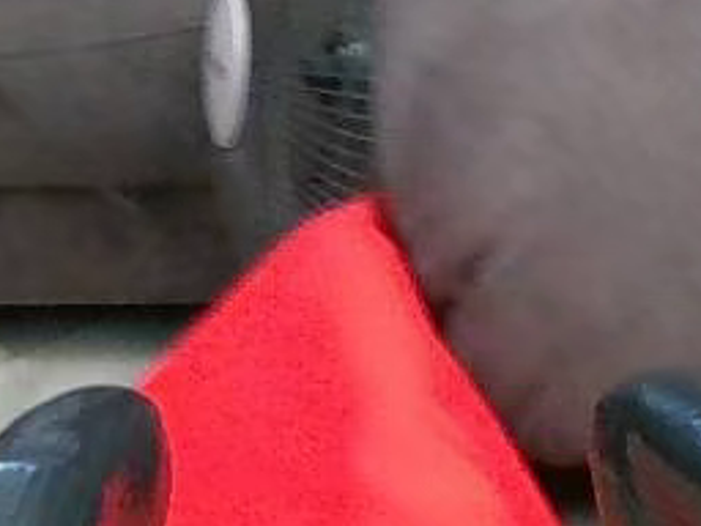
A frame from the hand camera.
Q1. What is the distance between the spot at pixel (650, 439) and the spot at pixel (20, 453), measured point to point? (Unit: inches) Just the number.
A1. 2.0

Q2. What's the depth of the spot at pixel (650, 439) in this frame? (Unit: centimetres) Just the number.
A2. 9.0

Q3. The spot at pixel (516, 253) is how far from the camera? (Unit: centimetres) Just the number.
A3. 31.2

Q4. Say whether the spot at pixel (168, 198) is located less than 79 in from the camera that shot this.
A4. yes

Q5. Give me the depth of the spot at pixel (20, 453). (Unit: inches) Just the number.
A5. 3.1

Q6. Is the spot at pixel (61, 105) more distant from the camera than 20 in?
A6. yes

